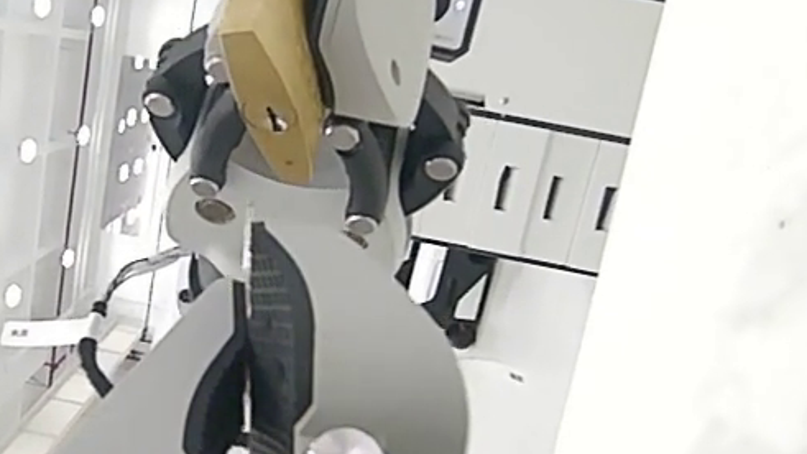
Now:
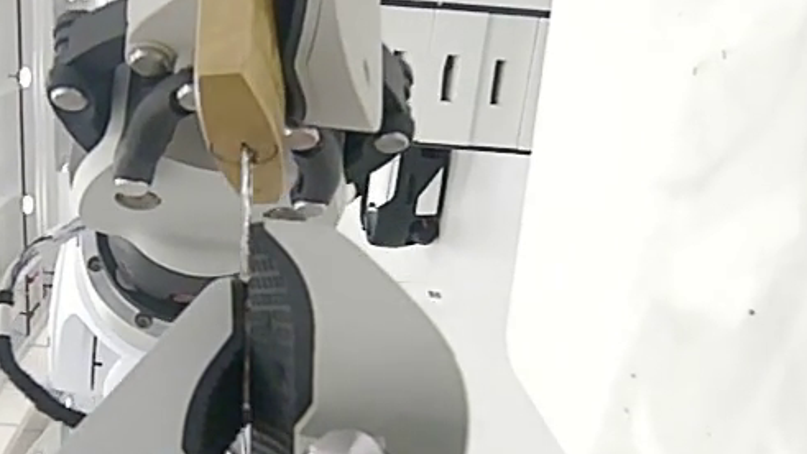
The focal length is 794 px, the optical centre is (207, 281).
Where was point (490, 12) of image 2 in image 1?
[555, 129]
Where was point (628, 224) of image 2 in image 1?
[689, 349]
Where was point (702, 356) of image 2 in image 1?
out of view
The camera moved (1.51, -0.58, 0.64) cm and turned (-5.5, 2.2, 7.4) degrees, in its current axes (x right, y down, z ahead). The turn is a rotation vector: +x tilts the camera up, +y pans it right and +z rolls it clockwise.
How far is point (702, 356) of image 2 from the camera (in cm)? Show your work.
Same point in image 1: out of view, so can't triangulate
Depth by eye ≈ 34.2 cm
